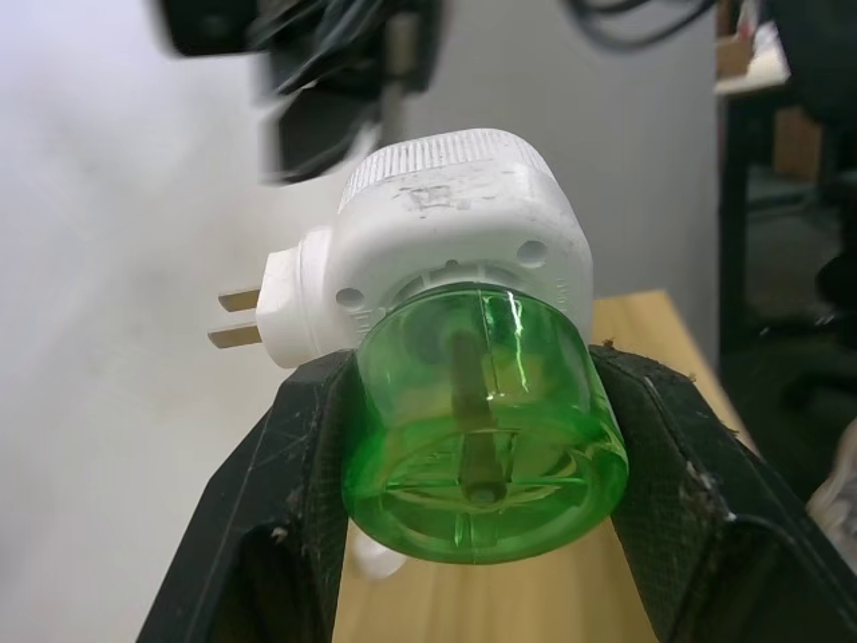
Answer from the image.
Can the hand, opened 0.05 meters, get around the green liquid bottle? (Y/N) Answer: Y
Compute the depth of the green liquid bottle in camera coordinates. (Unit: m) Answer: about 0.070 meters
